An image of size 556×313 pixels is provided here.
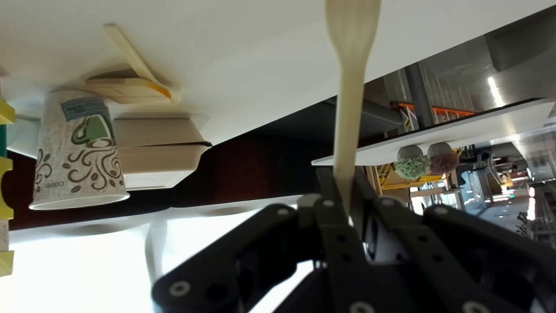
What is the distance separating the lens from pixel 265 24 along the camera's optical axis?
27.0cm

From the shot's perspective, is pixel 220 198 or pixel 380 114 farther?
pixel 380 114

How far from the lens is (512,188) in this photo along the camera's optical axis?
523.3 centimetres

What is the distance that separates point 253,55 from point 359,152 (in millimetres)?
940

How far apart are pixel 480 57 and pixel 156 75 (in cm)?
295.9

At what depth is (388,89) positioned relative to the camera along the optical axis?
266.0cm

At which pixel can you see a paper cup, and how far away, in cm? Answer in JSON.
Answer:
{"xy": [79, 148], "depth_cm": 31.4}

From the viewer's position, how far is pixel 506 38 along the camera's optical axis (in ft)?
3.701

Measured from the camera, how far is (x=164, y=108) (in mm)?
421

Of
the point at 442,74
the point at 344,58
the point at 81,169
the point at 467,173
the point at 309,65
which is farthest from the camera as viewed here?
the point at 467,173

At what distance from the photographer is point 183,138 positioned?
1.455 feet

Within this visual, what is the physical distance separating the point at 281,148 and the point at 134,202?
82.5 cm

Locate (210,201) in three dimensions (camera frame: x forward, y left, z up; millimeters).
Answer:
(1413, 310, -192)

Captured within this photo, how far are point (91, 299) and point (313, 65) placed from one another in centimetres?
127.2

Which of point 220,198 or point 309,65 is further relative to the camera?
point 220,198

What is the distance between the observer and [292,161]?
180.6cm

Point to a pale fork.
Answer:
(349, 101)

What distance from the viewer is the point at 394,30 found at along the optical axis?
1.046ft

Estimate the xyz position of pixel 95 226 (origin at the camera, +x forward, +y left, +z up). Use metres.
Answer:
(1.168, 0.678, -0.251)
